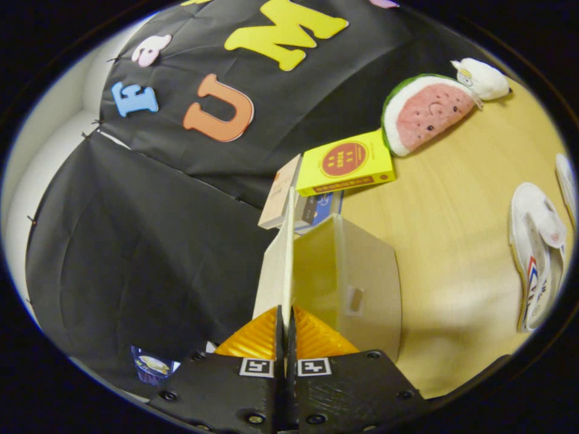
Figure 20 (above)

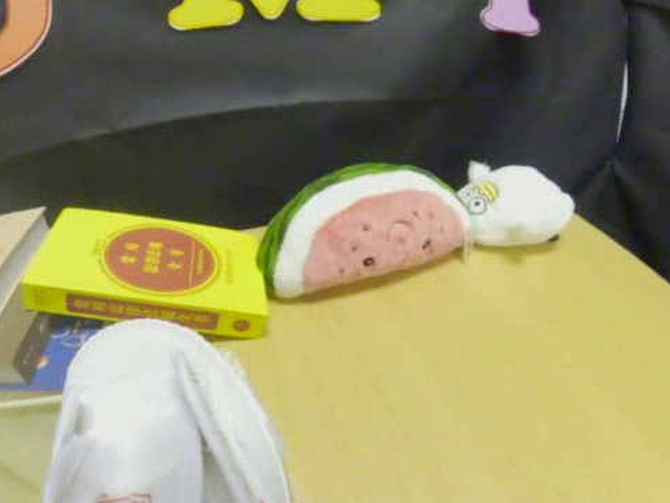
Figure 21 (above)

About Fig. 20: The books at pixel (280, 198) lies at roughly 62.8cm from the camera.
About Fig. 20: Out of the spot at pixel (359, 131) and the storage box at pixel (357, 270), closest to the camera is the storage box at pixel (357, 270).
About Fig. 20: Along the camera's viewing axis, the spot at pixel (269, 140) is 74.9cm out.
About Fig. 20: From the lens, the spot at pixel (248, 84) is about 54.1cm away.
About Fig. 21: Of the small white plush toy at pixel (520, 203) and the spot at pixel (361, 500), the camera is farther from the small white plush toy at pixel (520, 203).
